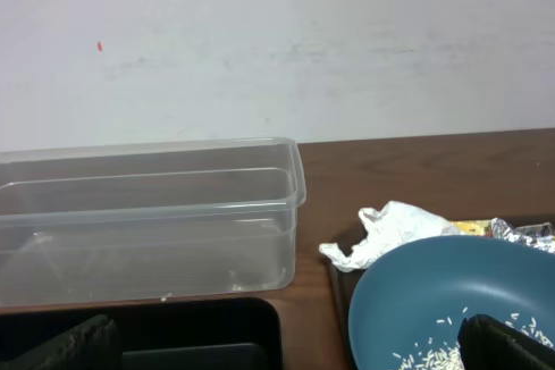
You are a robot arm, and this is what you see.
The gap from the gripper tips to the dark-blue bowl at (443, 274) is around 252mm.
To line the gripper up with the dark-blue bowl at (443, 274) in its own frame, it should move 130mm to the right and 116mm down.
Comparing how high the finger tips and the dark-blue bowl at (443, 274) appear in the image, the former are lower.
